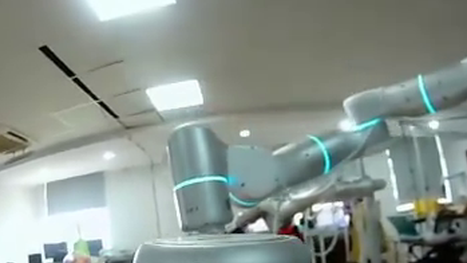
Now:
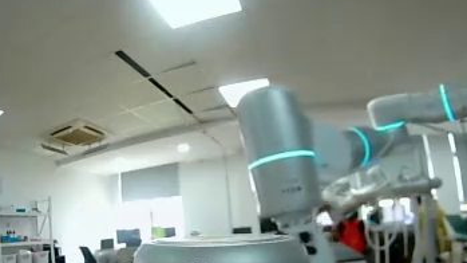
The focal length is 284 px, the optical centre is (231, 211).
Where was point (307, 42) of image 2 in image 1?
[242, 40]
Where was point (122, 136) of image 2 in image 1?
[46, 143]
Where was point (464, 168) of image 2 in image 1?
[402, 169]
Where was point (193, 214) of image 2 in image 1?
[120, 225]
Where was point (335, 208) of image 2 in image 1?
[272, 214]
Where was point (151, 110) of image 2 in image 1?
[76, 114]
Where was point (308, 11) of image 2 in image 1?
[247, 6]
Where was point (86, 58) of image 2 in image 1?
[10, 54]
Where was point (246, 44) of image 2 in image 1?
[178, 42]
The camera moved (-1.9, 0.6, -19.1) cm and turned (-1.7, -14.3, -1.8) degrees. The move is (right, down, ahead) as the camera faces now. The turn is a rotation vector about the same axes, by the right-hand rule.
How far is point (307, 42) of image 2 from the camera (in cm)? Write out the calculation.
Match in image 1: (242, 40)
Lens distortion: too large to triangulate
Estimated depth ≈ 230.3 cm
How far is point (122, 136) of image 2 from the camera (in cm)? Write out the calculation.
Match in image 1: (46, 143)
Lens distortion: too large to triangulate
Estimated depth ≈ 441.4 cm
